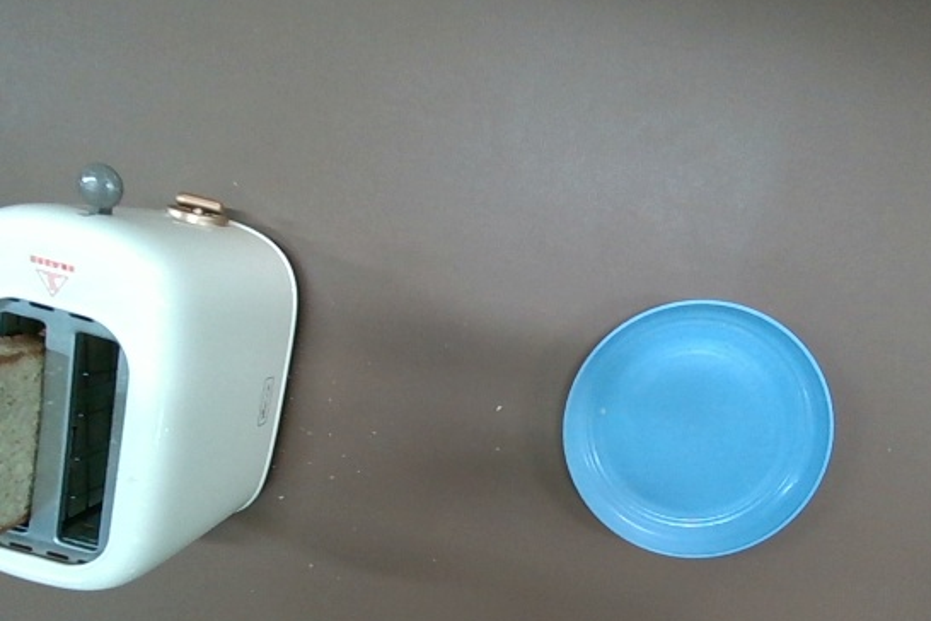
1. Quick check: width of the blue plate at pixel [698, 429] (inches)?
7.9 inches
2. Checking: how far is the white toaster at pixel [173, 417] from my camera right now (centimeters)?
37.4 centimeters
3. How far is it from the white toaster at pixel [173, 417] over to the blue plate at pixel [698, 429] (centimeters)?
35.5 centimeters
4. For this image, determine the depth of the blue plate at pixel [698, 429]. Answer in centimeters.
50.8 centimeters
